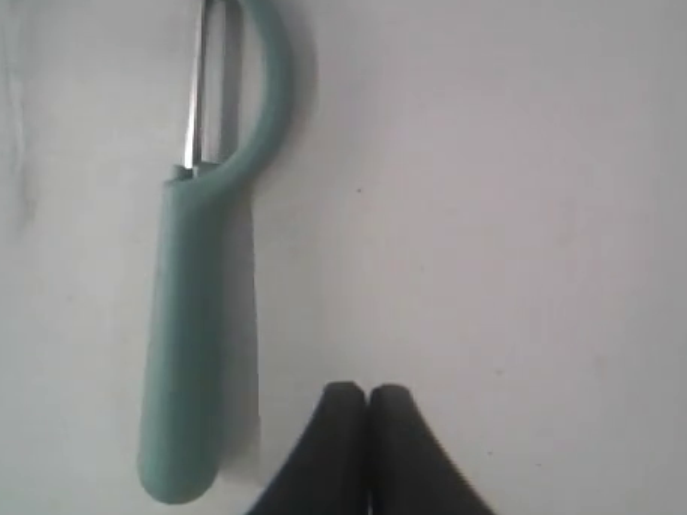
The surface at [660, 189] or the surface at [18, 149], farther from camera? Answer: The surface at [18, 149].
Could you estimate how far the surface at [346, 114] is from the camera? Answer: 20.7 centimetres.
does the surface at [323, 406] sit closer to the lens than the surface at [68, 63] does Answer: Yes.
how far away is the surface at [442, 69] from the camera in this shot Answer: 20.0 centimetres.
From the surface at [323, 406], how far is the surface at [18, 149]? Answer: 16.4 centimetres.
Say the depth of the surface at [187, 87]. Answer: 21.6 centimetres.
Estimate the distance that separates the surface at [68, 63] and the surface at [346, 114]. Answer: 8.5 centimetres.
